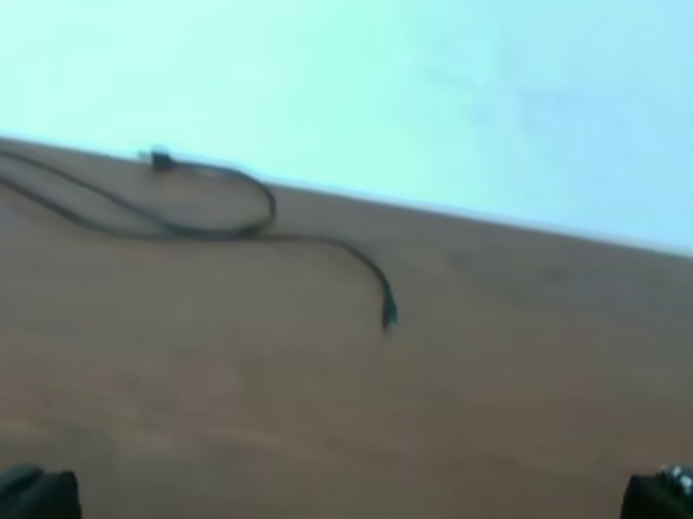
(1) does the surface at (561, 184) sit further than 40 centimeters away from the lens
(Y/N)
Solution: Y
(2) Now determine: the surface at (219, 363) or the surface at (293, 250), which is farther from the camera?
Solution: the surface at (293, 250)
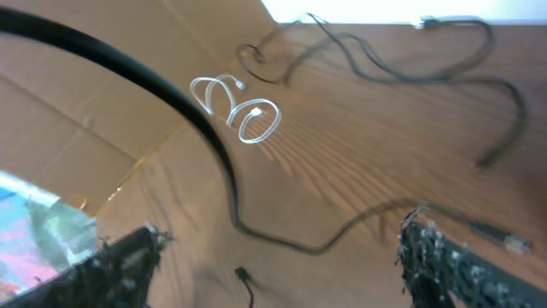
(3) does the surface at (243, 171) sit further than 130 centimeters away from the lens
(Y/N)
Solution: N
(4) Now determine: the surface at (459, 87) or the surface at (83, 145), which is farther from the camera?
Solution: the surface at (83, 145)
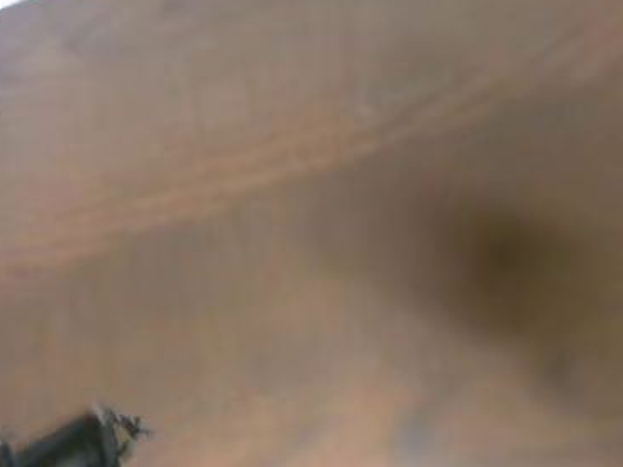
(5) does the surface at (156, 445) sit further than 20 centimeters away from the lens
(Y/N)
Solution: Y
